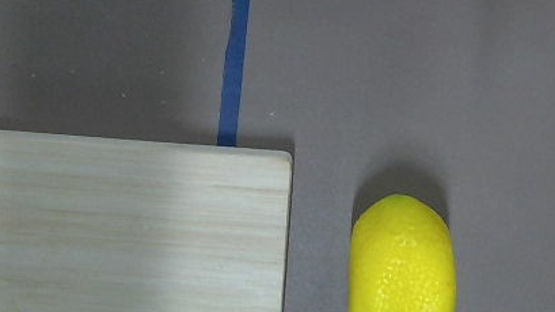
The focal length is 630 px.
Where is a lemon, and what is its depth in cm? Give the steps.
Position in the image: (402, 262)
Edge pixels: (349, 282), (455, 282)
Size in pixels = 455 − 349 = 106 px
True size ≈ 5.0 cm
Distance = focal length × true size ÷ size in pixels = 630 × 5.0 ÷ 106 = 29.7 cm
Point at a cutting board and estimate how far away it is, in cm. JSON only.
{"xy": [79, 263], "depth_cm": 31.8}
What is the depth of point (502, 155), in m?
0.33
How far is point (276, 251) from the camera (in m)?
0.32
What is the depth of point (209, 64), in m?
0.33
